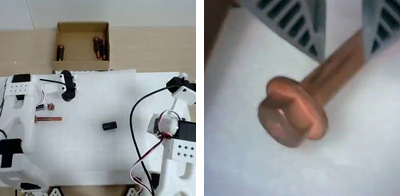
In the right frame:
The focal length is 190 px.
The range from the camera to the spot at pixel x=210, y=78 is 13.4cm.
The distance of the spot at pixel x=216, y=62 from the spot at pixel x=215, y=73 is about 0.8cm.
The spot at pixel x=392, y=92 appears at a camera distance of 13.3cm.
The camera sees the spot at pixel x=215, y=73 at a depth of 13.3cm.
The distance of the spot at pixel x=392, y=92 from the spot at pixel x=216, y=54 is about 12.6cm.
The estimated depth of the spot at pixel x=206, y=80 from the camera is 13.5cm.
